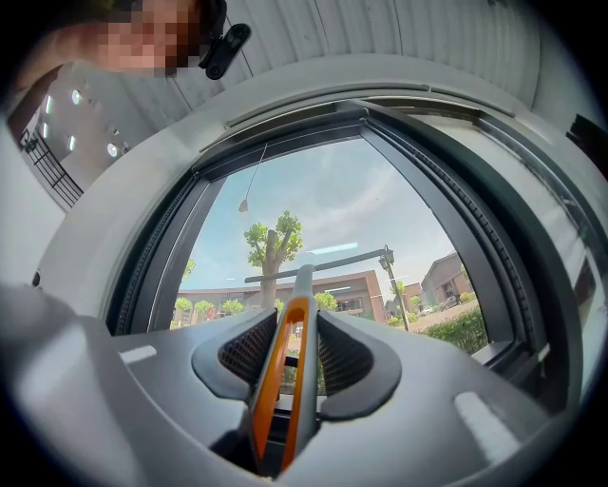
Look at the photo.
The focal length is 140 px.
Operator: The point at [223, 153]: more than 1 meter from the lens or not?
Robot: no
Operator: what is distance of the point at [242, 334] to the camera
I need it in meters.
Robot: The camera sees the point at [242, 334] at a depth of 0.063 meters.
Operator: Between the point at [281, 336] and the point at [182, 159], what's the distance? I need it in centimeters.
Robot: The distance of the point at [281, 336] from the point at [182, 159] is about 88.9 centimeters.
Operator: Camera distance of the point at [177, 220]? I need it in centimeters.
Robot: Looking through the camera, the point at [177, 220] is about 45.1 centimeters away.
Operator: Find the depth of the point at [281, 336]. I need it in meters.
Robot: The point at [281, 336] sits 0.090 meters from the camera.
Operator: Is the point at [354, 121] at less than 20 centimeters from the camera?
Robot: no
